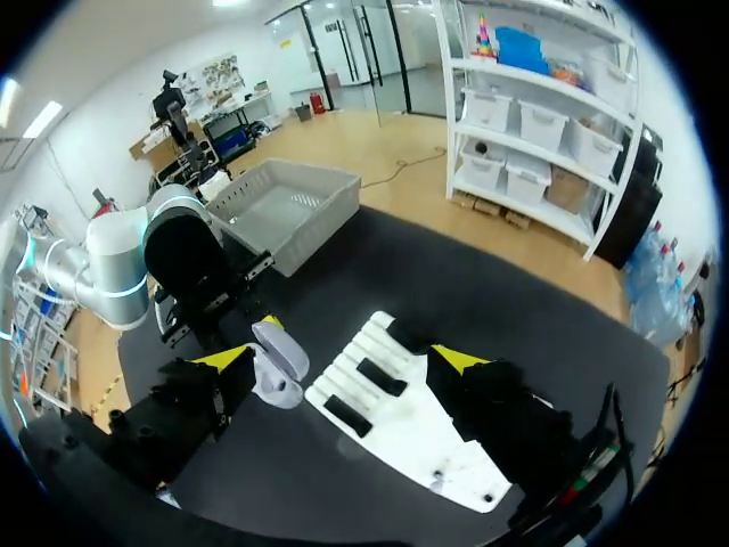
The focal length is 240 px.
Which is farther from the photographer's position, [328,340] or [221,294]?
[328,340]

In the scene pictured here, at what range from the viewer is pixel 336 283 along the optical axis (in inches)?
15.39

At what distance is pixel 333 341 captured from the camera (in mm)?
328

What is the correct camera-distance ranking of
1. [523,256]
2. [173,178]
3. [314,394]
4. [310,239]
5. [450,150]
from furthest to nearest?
1. [173,178]
2. [450,150]
3. [523,256]
4. [310,239]
5. [314,394]

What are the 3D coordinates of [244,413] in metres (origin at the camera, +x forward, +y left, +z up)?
(0.274, 0.151, -0.210)

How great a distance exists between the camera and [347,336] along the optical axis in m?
0.328

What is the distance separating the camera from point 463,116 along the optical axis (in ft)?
4.091

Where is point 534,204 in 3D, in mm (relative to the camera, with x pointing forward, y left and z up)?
(1161, -1171, 391)

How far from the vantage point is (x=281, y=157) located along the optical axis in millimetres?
2670

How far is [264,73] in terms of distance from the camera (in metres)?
3.139

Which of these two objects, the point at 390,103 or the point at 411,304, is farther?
the point at 390,103

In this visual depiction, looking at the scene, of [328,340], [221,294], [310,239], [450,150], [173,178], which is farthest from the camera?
[173,178]

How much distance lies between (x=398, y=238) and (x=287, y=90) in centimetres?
482.8

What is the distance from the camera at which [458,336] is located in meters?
0.293

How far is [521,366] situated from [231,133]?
404.1cm

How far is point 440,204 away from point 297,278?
147.3 centimetres

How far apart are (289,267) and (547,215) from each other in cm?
156.2

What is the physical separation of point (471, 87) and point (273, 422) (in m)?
1.699

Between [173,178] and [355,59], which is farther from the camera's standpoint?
[355,59]

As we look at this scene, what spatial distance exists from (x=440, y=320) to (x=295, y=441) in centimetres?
25.5

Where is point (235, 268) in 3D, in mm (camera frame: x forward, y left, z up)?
(204, 105, -2)

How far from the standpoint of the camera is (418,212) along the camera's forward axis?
5.220ft

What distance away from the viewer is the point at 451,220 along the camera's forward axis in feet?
4.866
